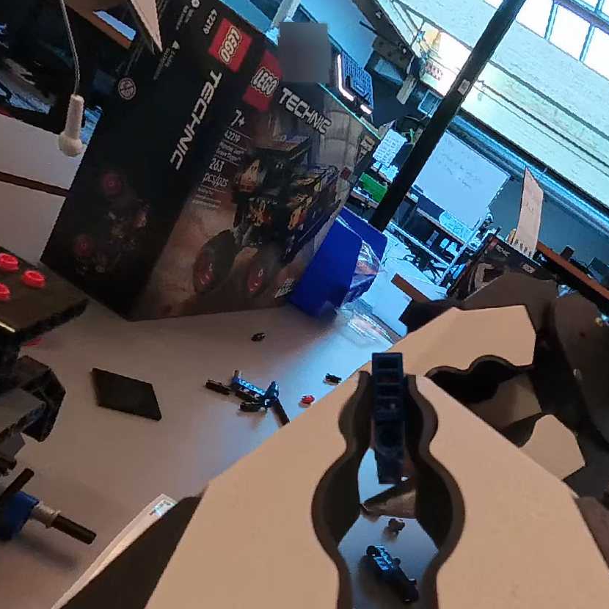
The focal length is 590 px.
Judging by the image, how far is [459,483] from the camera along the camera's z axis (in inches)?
3.56

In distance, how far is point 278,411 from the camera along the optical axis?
0.41 metres

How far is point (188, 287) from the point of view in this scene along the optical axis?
18.05 inches

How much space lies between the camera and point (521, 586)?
69 millimetres

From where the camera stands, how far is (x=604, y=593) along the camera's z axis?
66 millimetres

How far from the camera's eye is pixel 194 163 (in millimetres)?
396

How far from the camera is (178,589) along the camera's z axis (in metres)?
0.07

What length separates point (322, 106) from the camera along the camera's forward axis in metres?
0.47

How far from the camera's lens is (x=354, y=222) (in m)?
0.84
